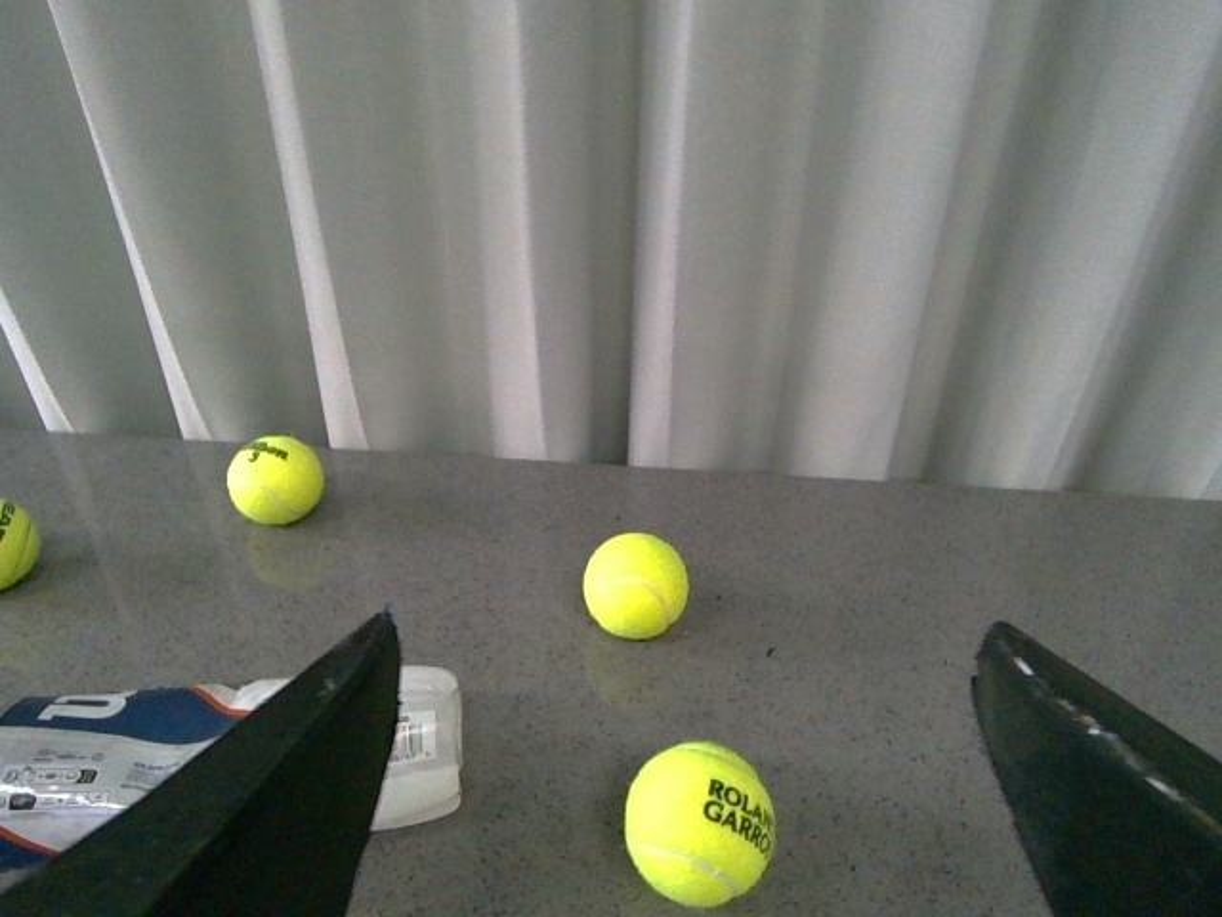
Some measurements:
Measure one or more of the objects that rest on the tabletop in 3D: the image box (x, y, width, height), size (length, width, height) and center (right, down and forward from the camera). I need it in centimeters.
1. yellow tennis ball: [624, 741, 153, 166], [5.9, 5.3, 6.7], [3.9, 17.2, 33.5] cm

